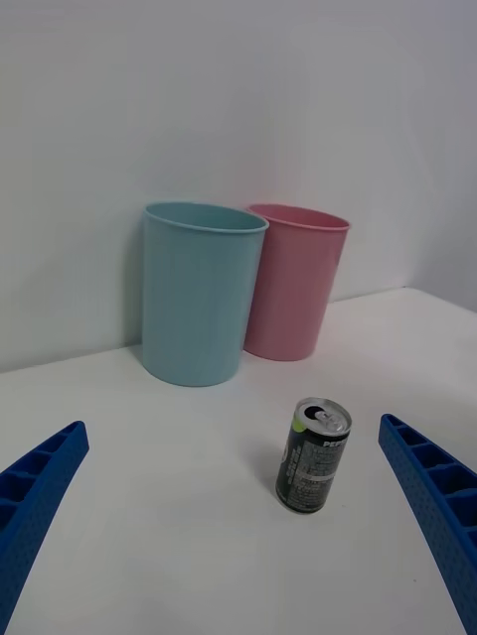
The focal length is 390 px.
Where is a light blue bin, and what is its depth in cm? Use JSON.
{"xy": [199, 279], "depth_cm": 47.3}
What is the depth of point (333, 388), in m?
0.586
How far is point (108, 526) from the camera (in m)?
0.340
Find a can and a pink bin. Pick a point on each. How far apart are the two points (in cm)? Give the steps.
Can: at (317, 438), depth ≈ 33.9 cm
Pink bin: at (300, 259), depth ≈ 56.0 cm
Offset across the image ≈ 19.1 cm
Depth offset = 56.0 - 33.9 = 22.1 cm
Straight-line distance = √(offset across the image² + depth offset²) = √(19.1² + 22.1²) = 29.2 cm
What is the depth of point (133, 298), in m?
0.592
